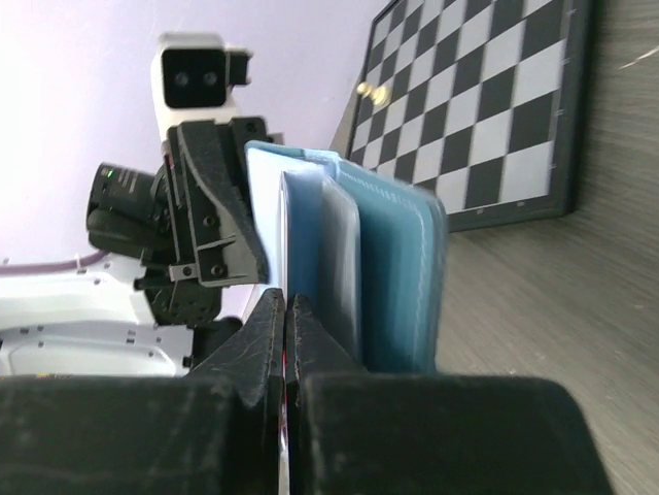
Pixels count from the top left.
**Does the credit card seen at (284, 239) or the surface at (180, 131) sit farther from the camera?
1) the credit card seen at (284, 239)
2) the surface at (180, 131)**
2

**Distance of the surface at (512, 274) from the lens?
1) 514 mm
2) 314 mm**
2

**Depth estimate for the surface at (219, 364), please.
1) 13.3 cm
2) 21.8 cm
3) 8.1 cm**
3

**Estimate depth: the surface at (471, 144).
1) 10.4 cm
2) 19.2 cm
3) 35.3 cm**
3

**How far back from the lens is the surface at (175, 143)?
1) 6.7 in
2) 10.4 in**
2

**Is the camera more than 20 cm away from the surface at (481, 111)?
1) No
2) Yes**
2

